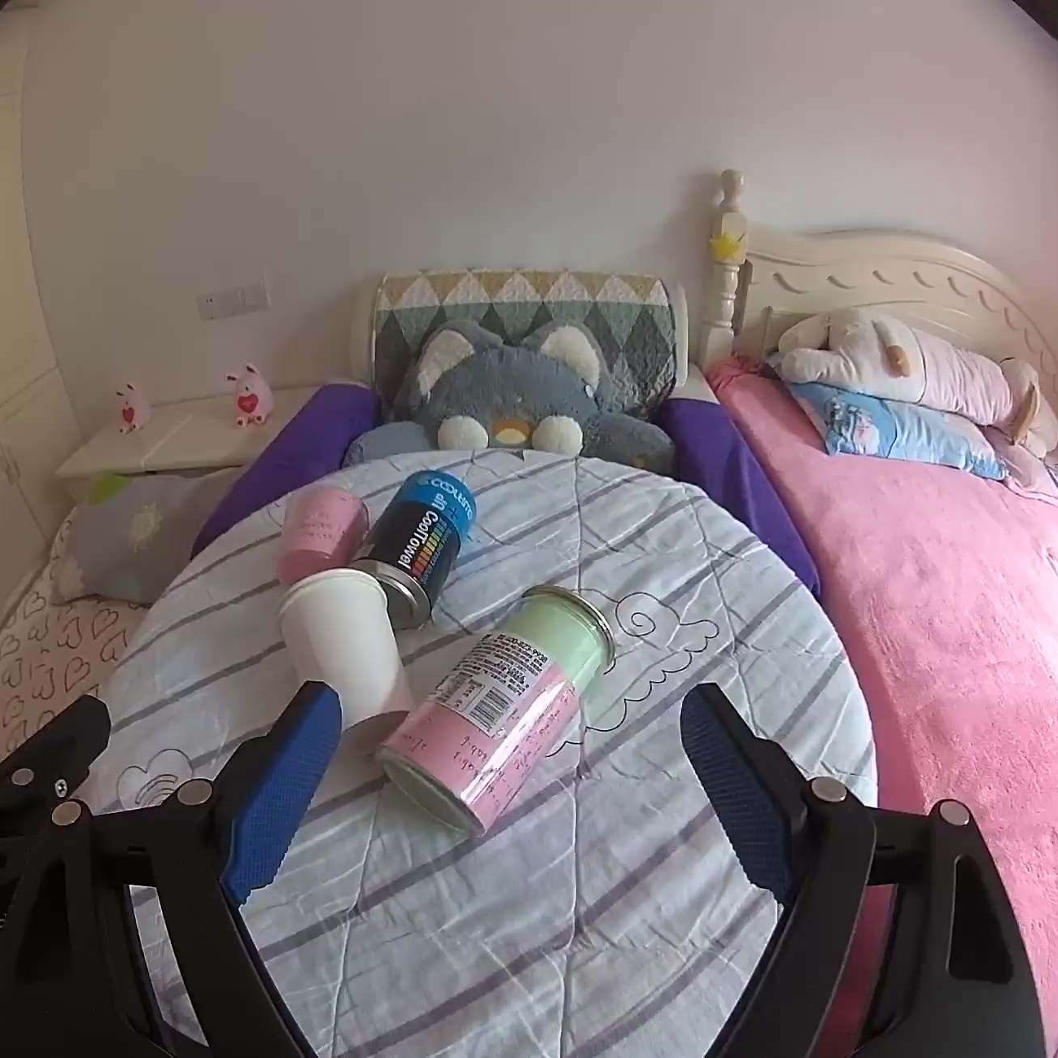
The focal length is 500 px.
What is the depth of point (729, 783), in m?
0.086
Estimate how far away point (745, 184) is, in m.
0.850
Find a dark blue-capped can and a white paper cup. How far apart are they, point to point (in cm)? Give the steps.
Dark blue-capped can: at (408, 553), depth: about 32.1 cm
White paper cup: at (336, 630), depth: about 26.7 cm
Gap across the image: about 5.3 cm
Depth gap = 32.1 - 26.7 = 5.4 cm
Straight-line distance = sqrt(gap across the image^2 + depth gap^2) = sqrt(5.3^2 + 5.4^2) = 7.6 cm
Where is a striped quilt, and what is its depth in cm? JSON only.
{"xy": [607, 924], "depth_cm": 19.3}
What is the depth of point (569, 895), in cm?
20.7
